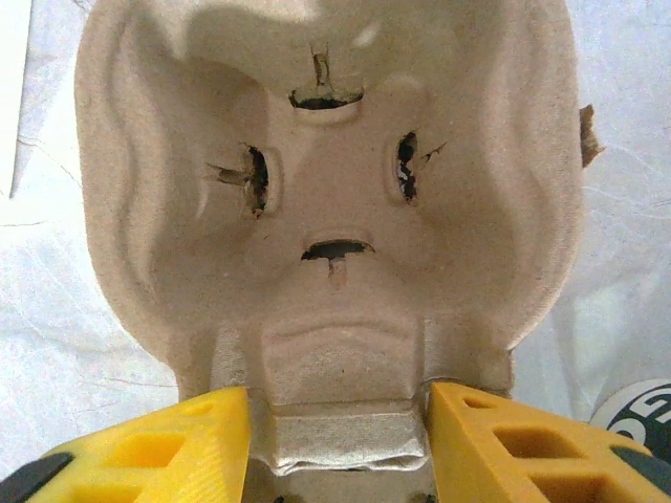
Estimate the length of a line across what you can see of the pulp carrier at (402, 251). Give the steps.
Actual size: about 10.2 cm
Edge pixels: (90, 251), (575, 251)
Apparent size = 575 - 90 = 485 px
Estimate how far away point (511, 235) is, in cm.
8.9
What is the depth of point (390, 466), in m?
0.090
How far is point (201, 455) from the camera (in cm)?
6.3
